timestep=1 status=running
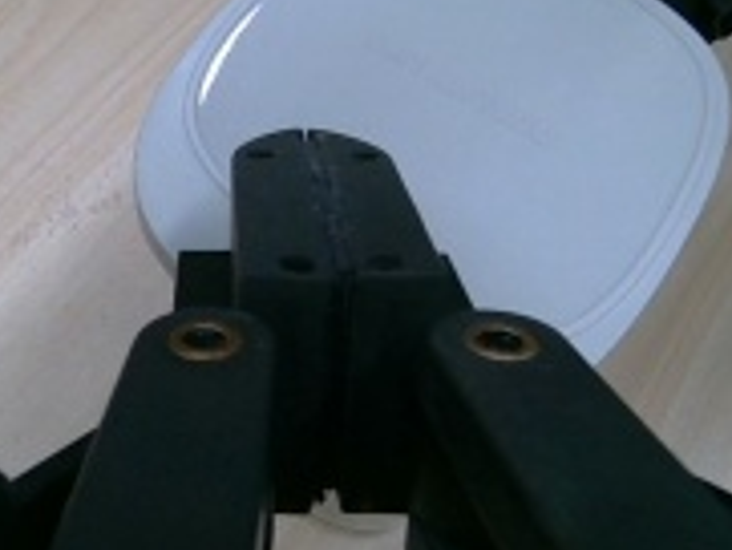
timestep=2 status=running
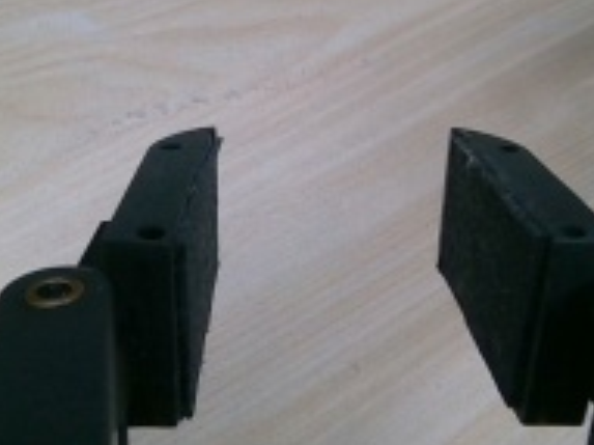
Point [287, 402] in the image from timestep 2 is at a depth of 0.168 metres.
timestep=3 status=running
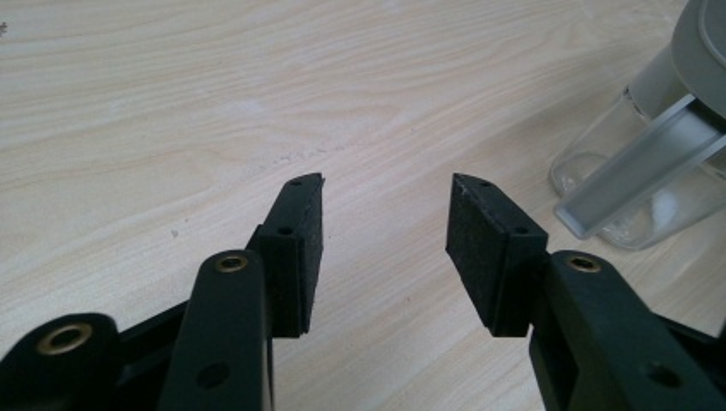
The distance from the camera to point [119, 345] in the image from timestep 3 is 0.059 metres.
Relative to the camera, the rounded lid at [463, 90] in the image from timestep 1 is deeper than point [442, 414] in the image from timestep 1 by 0.047 metres.
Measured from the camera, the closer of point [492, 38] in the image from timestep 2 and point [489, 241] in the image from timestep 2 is point [489, 241] in the image from timestep 2.
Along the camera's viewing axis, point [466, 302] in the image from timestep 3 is 0.177 metres out.
